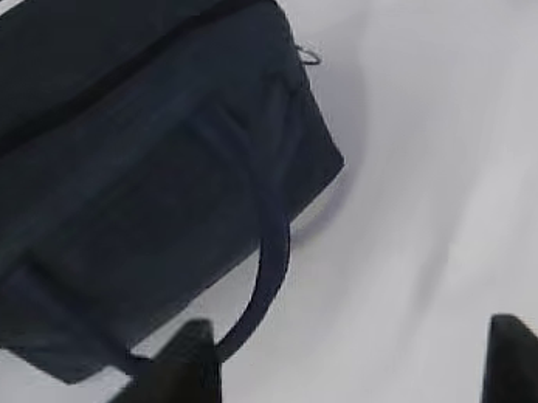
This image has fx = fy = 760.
Prompt: What left-right shift would put the TCP in line with the zipper at 56,123? Tell me briefly.
Response: I'd say 12.7 centimeters left.

Prompt: Camera-to-zipper at 56,123 range? Tell me briefly.
Response: About 34.9 centimeters.

